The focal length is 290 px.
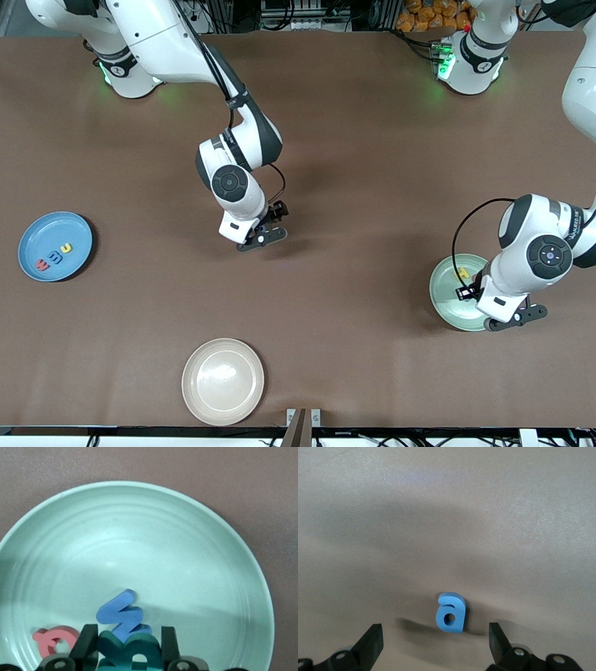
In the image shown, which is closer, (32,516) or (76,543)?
(32,516)

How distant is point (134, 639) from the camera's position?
0.147m

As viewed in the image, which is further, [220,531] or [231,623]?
[231,623]

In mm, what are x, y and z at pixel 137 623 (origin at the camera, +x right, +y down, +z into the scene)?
(-8, 46, 215)

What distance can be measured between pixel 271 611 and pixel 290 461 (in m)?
0.102

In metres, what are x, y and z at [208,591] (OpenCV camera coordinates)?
(0.042, 0.023, 0.212)

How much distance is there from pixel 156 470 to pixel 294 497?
0.098 m

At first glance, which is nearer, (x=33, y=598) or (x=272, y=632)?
(x=272, y=632)

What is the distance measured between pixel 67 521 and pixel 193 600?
10.5 cm

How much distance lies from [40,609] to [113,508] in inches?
3.68

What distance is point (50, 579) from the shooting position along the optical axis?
0.710ft

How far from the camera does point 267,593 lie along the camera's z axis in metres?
0.187

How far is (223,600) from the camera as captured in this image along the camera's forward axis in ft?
0.690

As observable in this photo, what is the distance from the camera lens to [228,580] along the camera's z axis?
204 millimetres

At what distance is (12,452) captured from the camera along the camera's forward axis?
20.6 cm

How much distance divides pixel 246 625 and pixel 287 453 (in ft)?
0.399

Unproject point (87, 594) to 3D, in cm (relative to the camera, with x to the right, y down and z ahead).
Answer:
(-4.5, 2.6, 21.8)

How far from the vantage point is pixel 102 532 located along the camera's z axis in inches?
8.19

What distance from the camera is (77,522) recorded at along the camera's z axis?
20.4 cm

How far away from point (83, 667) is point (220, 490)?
144 mm

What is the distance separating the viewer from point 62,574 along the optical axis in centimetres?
21.6
